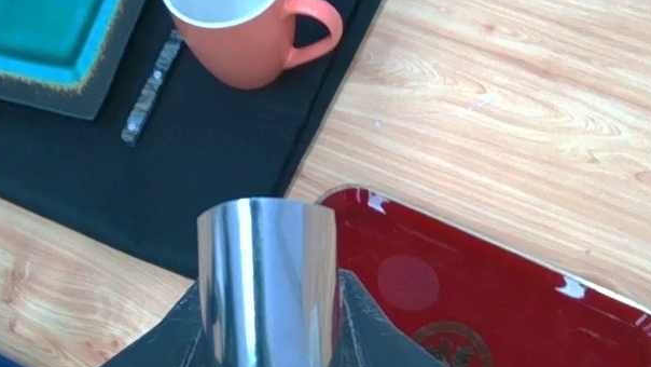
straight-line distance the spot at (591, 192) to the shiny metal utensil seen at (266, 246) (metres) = 0.410
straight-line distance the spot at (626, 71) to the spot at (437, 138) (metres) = 0.142
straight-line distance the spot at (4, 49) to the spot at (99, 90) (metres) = 0.100
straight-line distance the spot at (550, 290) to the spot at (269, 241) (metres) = 0.375
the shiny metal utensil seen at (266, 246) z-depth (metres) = 0.114
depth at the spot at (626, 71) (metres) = 0.509
